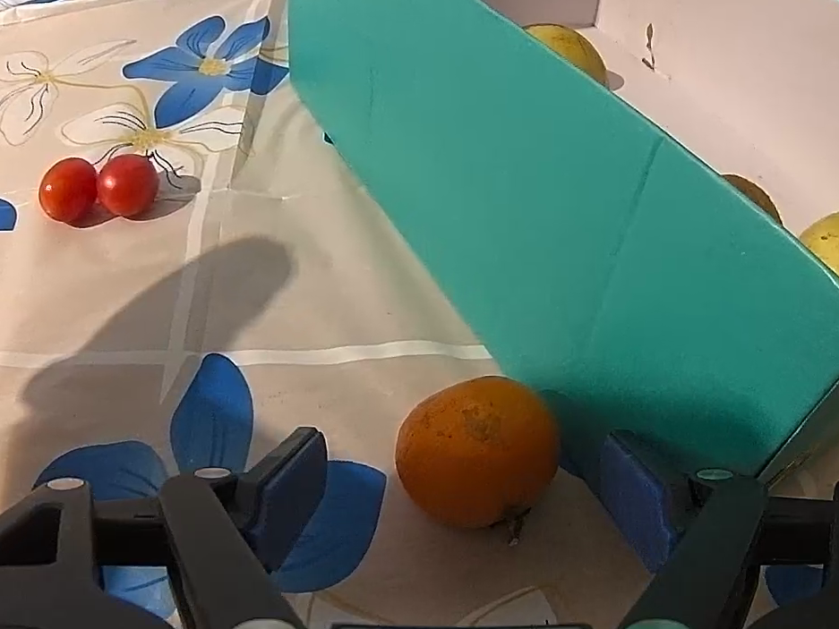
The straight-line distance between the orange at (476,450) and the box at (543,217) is two inches.
